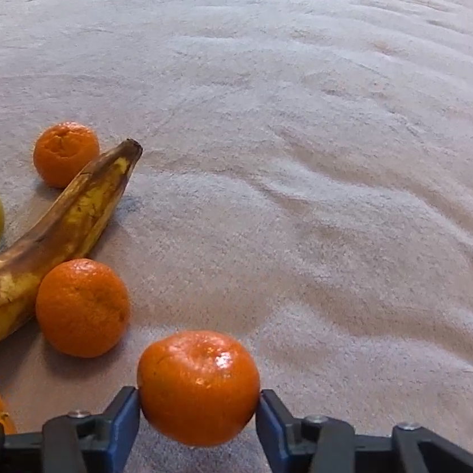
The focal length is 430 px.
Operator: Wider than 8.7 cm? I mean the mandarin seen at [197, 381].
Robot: no
